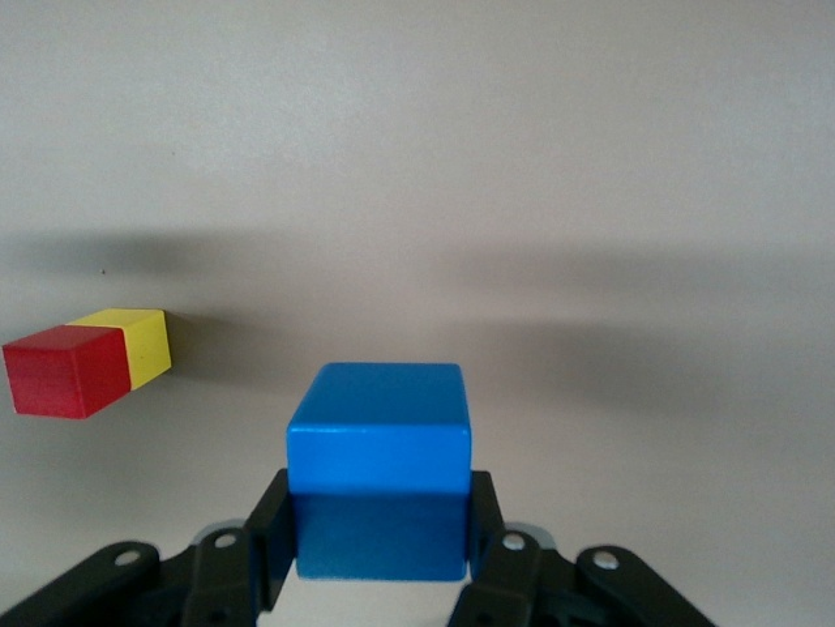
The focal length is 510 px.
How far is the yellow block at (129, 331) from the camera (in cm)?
39.3
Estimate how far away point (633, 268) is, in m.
0.354
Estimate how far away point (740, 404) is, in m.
0.372
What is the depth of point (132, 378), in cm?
36.4
